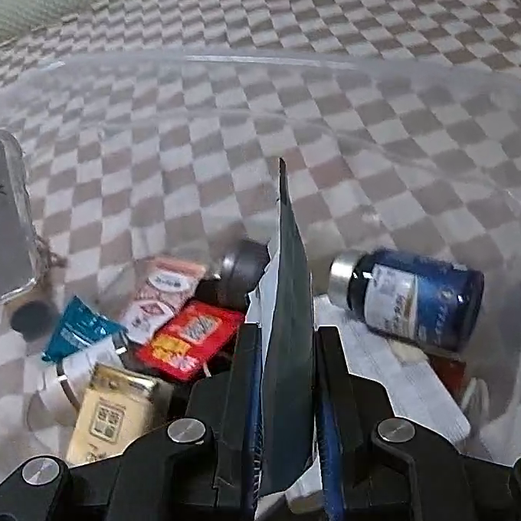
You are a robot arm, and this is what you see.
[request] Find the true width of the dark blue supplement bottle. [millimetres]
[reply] 50
